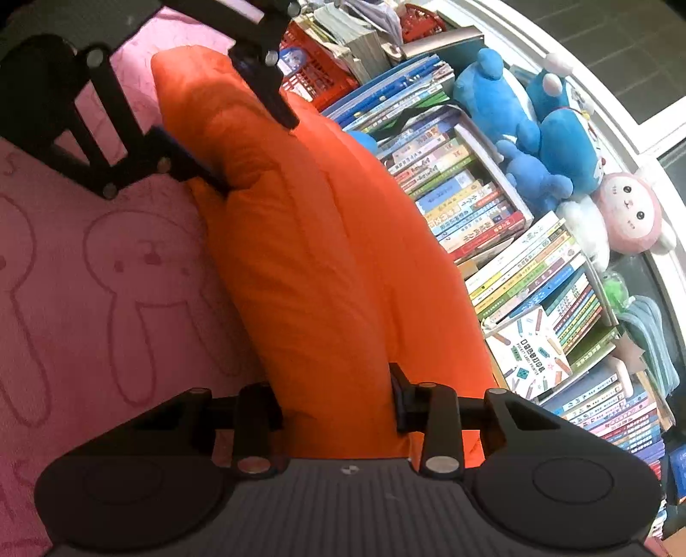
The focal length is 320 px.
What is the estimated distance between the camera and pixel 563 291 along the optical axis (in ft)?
1.410

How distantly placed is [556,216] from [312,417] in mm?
511

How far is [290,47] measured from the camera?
0.532 meters

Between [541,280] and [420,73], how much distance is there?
0.398 meters

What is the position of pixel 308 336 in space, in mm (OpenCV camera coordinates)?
(-13, 12, 101)

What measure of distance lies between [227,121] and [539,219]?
1.622ft

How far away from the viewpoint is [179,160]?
0.374 ft

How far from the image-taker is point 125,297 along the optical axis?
119mm

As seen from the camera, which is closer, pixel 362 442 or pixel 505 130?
pixel 362 442

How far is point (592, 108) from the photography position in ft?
1.337

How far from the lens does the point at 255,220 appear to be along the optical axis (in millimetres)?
115

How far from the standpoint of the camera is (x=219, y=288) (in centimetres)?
17.2

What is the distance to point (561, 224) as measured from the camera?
42.7 centimetres

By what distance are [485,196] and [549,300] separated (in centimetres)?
19.3

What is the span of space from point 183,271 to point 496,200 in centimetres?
44.9

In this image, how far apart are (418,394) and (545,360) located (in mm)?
378

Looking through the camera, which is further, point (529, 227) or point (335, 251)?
point (529, 227)

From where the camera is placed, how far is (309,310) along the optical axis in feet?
0.343

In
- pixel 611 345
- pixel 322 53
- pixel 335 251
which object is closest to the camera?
pixel 335 251

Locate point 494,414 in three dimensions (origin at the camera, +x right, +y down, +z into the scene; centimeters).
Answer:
(3.8, 3.1, 7.6)

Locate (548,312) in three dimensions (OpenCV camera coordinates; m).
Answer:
(0.313, 0.026, 0.441)

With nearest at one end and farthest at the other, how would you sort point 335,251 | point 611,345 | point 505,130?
point 335,251 < point 611,345 < point 505,130
